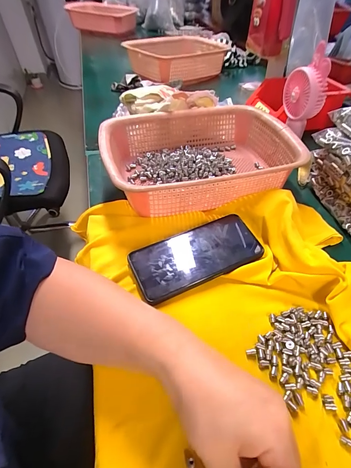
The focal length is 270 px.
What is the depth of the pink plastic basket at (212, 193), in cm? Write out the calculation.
Edges: (105, 170), (306, 146)
True span across the line of sight ≈ 32.7 cm
Apparent span = √((306 − 105)² + (170 − 146)²) = 202 px
Depth = focal length × true span ÷ apparent span = 270 × 32.7 ÷ 202 = 43.7 cm
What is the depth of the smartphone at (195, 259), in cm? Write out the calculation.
Edges: (135, 282), (250, 231)
True span across the line of sight ≈ 16.0 cm
Apparent span = √((250 − 135)² + (282 − 231)²) = 126 px
Depth = focal length × true span ÷ apparent span = 270 × 16.0 ÷ 126 = 34.3 cm
